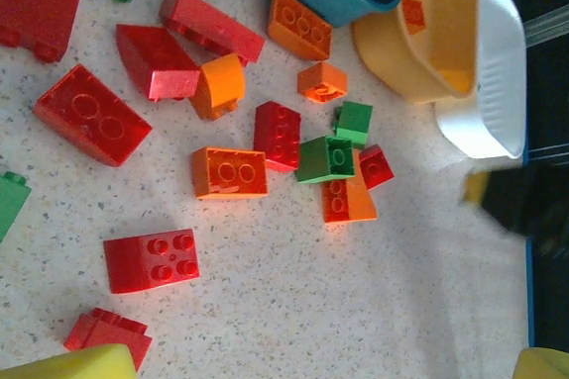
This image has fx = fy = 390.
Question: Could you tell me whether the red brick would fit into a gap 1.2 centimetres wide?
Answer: no

